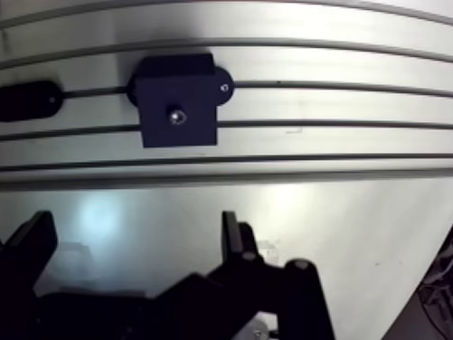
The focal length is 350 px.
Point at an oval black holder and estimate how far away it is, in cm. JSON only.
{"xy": [179, 86], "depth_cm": 30.7}
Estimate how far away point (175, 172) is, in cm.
45.0
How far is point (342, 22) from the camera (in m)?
0.33
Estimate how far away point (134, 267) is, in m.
0.55
